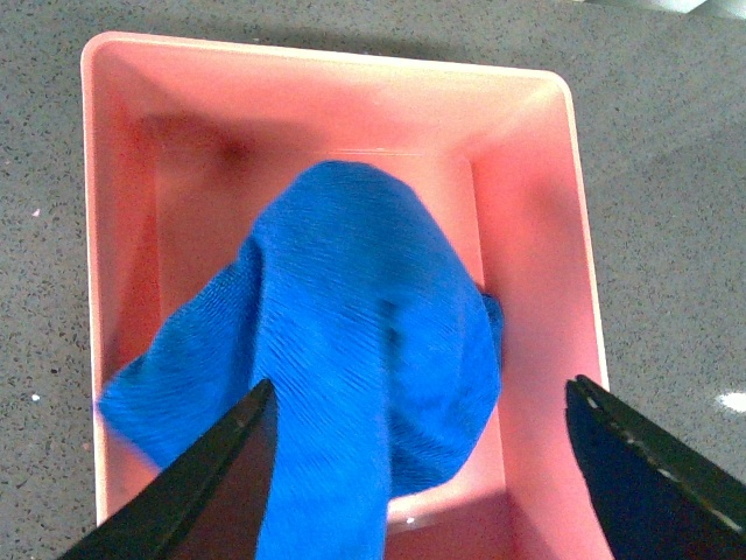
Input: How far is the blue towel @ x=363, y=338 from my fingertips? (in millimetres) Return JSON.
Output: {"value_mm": 91}
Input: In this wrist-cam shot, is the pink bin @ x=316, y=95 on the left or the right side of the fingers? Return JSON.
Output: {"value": "left"}
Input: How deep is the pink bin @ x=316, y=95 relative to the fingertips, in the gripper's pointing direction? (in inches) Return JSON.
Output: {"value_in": 7.7}
